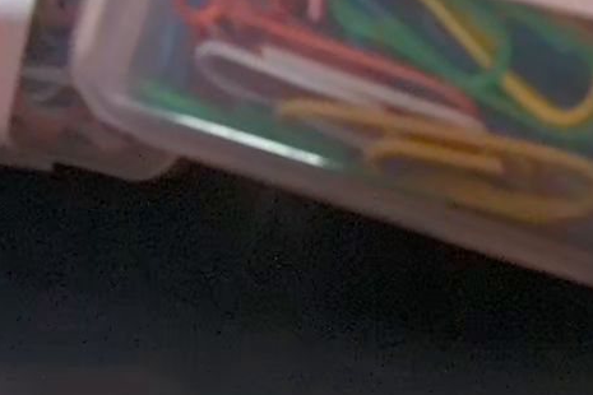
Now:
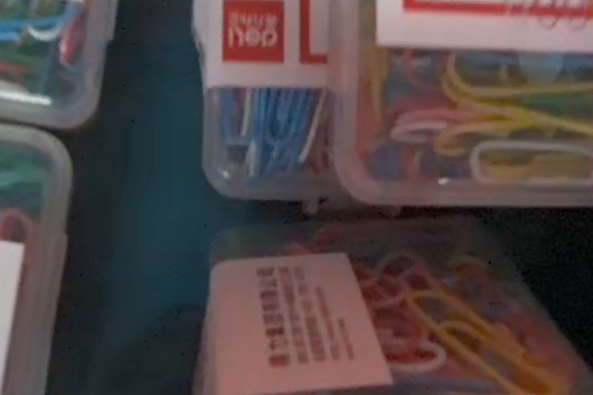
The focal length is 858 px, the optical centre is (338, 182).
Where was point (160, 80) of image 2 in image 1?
out of view
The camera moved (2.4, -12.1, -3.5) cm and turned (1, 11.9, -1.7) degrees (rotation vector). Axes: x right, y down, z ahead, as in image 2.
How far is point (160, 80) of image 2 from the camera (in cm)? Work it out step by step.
Same point in image 1: out of view, so can't triangulate
Depth by eye ≈ 16.1 cm
